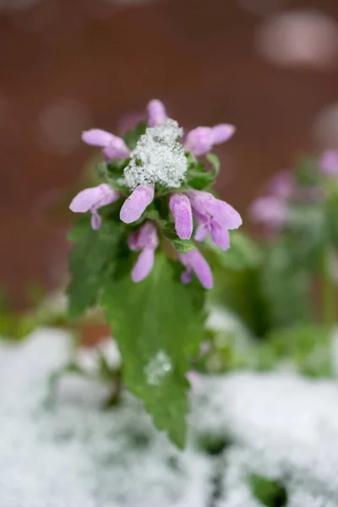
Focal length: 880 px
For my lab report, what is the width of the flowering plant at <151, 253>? around 22 mm
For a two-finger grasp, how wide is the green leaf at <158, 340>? around 12 mm
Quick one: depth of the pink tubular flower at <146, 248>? around 122 mm
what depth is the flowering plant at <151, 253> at around 122 mm
